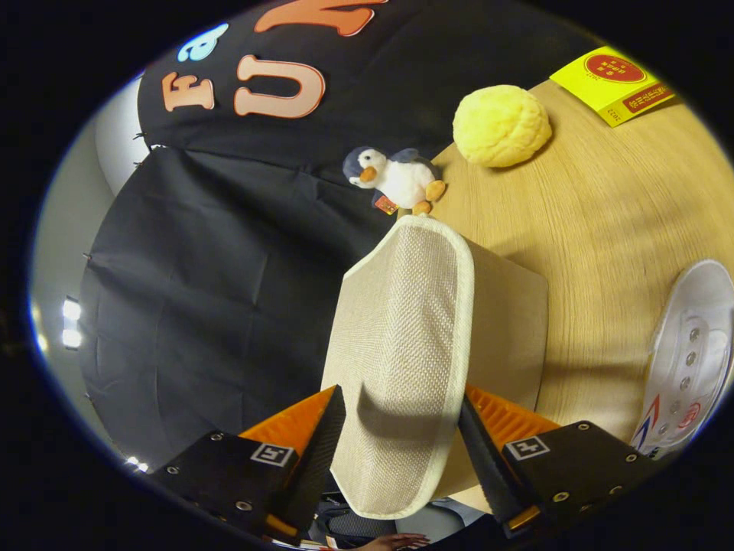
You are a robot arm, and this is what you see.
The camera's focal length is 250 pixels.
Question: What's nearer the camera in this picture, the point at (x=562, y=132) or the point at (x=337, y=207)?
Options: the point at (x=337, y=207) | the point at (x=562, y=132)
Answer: the point at (x=562, y=132)

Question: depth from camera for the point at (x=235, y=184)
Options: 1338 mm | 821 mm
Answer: 821 mm

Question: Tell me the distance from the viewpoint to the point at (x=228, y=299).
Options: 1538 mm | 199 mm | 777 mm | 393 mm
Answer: 777 mm

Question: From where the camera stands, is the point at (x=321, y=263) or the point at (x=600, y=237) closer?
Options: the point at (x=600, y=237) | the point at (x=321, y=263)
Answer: the point at (x=600, y=237)

